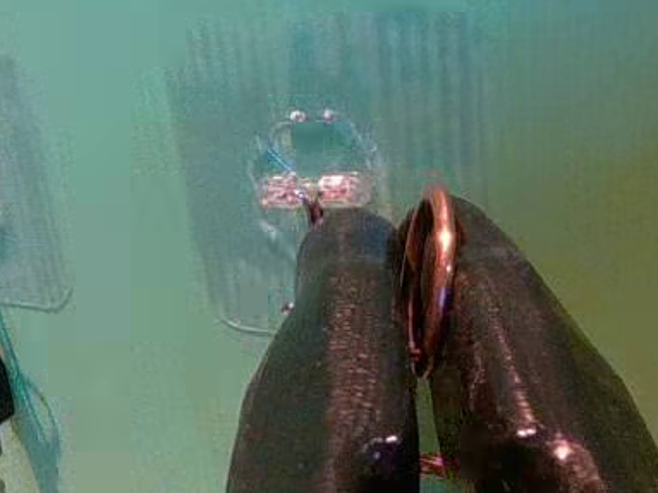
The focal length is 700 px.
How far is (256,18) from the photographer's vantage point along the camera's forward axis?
118mm

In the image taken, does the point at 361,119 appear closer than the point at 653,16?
No

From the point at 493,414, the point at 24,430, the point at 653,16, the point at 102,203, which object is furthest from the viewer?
the point at 24,430

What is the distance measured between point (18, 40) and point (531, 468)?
0.13 m

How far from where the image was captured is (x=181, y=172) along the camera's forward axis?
0.14m

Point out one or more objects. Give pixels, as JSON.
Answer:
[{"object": "metal key ring", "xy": [435, 243]}, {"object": "clear adhesive hook", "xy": [301, 179]}]

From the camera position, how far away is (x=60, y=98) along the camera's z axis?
14.3cm

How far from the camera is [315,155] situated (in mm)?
123

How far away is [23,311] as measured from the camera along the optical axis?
0.565 feet

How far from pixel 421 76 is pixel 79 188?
8.0 centimetres

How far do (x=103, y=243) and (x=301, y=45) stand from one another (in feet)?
0.22

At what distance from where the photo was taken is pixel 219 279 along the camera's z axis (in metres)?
0.14

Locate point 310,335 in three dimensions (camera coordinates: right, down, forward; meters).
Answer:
(-0.002, 0.009, 0.070)

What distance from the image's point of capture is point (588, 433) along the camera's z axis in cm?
6.2

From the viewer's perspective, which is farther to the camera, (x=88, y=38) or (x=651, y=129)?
(x=88, y=38)

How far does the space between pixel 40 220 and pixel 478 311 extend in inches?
4.65

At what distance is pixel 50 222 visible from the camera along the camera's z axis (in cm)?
15.7

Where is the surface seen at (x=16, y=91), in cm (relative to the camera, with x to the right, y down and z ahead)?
(-6.6, -3.3, 14.7)
